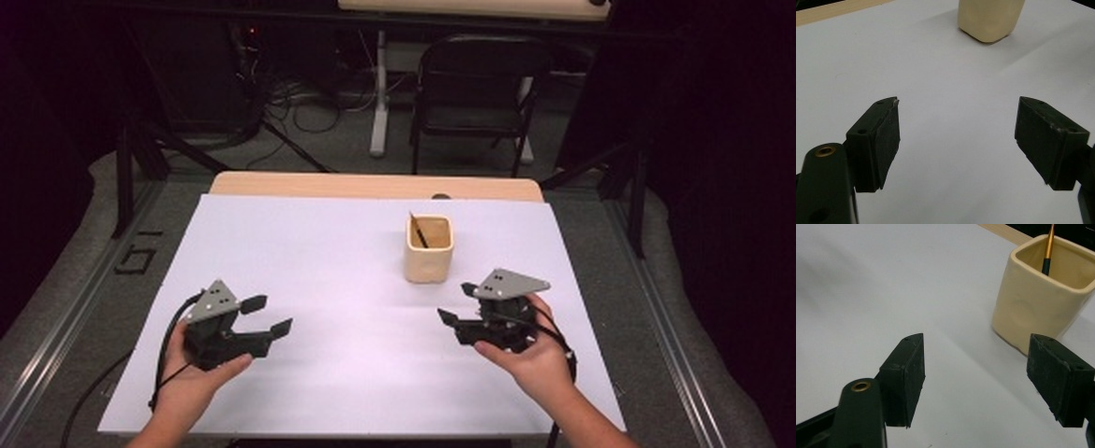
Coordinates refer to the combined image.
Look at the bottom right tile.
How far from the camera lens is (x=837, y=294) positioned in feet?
1.033

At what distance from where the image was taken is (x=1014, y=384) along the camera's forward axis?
0.229 metres

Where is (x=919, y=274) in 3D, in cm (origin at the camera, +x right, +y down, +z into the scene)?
(-4.3, -10.4, 35.0)

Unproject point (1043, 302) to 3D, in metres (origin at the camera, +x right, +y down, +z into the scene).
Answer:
(0.091, -0.031, 0.184)

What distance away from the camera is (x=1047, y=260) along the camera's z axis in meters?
0.220

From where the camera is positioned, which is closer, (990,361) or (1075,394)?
(1075,394)

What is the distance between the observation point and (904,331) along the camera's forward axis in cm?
27.4

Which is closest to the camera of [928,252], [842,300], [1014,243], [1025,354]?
[1025,354]

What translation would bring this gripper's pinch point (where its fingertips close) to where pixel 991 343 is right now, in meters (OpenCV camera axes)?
(0.045, 0.003, 0.152)

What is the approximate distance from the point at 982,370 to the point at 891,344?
0.117 meters

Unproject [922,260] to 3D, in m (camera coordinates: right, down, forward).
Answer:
(-0.041, -0.138, 0.377)

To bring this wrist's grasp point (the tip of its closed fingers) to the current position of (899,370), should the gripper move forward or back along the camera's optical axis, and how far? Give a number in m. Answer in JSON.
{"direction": "back", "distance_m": 0.043}

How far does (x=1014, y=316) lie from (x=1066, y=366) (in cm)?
16.1

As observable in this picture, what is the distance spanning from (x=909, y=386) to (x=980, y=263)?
1.143 feet

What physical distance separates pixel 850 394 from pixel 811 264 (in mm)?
382

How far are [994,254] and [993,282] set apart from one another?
0.092 meters

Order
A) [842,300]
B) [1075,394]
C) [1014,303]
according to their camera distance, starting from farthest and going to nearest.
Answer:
[842,300], [1014,303], [1075,394]

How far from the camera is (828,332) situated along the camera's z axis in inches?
10.64

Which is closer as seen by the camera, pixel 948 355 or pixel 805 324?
pixel 948 355

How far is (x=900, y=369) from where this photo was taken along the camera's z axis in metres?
0.069

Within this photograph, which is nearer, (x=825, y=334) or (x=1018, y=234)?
(x=825, y=334)

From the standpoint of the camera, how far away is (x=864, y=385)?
0.069 meters

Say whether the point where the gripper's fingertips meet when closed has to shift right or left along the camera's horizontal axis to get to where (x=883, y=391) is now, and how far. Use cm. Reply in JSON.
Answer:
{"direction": "left", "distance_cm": 3.8}

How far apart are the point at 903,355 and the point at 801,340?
24.4 cm

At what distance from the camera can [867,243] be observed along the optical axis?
409 millimetres

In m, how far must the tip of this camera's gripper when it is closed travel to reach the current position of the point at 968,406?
0.123

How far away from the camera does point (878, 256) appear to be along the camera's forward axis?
382mm
